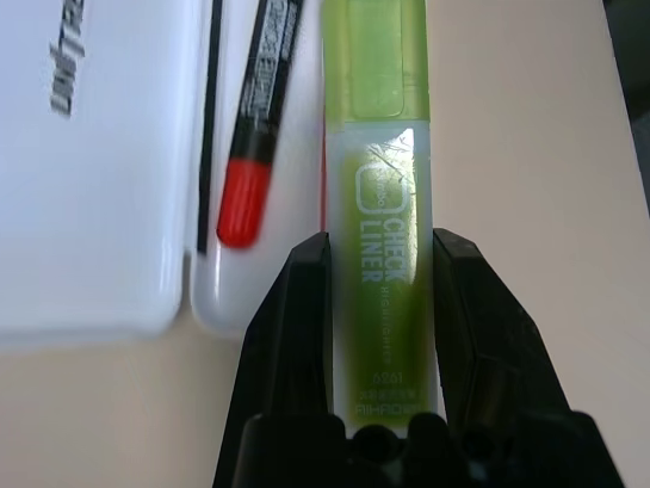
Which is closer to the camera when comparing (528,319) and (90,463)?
(528,319)

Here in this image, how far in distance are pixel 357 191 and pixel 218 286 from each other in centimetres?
9.3

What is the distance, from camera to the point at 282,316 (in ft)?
0.300

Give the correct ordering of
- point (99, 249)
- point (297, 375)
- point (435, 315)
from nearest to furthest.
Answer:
point (297, 375) → point (435, 315) → point (99, 249)

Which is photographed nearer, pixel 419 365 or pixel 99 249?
pixel 419 365

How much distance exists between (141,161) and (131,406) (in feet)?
0.302

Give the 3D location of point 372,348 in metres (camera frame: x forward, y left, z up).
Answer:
(0.111, -0.011, -0.025)

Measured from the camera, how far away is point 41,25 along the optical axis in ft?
0.468

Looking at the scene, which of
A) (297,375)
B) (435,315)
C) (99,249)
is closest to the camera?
(297,375)

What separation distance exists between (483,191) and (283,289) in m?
0.113

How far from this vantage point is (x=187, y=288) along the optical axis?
0.586ft

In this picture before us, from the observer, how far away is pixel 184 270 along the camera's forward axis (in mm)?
176

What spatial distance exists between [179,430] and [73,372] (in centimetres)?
4.8

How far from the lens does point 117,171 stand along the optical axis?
0.528 ft

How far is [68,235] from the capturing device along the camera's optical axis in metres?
0.146

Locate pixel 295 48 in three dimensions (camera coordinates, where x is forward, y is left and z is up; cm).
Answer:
(18.7, 1.2, 7.9)

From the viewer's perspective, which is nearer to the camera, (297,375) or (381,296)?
(297,375)

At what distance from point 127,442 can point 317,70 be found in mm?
162

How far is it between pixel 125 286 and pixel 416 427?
123 mm

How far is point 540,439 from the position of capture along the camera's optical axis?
63 mm

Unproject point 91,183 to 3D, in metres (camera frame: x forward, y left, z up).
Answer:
(0.153, 0.075, 0.020)

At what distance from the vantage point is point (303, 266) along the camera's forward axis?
105 mm

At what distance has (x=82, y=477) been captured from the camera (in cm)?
18.0
